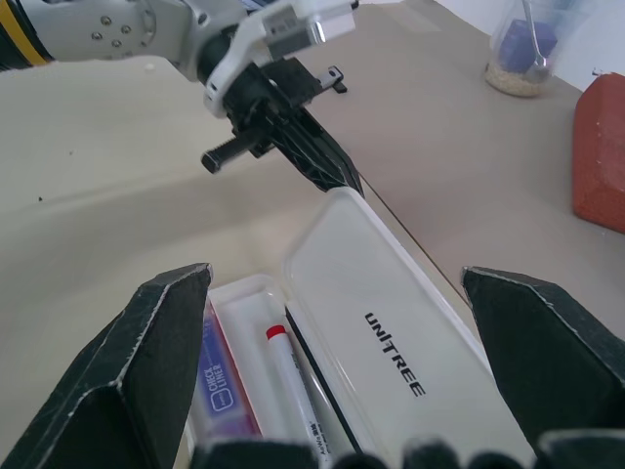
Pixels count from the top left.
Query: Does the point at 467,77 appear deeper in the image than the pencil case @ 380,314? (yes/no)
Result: yes
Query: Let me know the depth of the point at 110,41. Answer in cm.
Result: The range from the camera to the point at 110,41 is 23.6 cm.
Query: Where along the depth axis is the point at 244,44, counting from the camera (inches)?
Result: The distance between the lens and the point at 244,44 is 8.8 in.
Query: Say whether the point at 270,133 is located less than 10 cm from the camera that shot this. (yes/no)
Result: no
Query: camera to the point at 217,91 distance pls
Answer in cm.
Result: The point at 217,91 has a depth from the camera of 24.3 cm.
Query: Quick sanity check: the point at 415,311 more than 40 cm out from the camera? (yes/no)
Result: no
